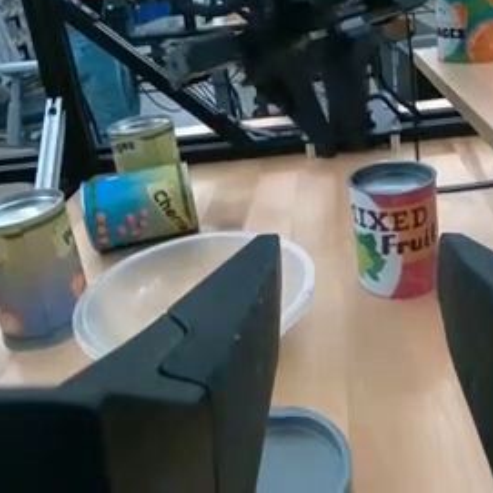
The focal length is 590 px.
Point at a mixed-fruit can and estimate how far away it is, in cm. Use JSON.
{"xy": [392, 228], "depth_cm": 41.3}
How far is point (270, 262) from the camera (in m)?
0.088
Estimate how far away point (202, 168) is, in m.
0.760
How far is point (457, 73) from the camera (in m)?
0.447
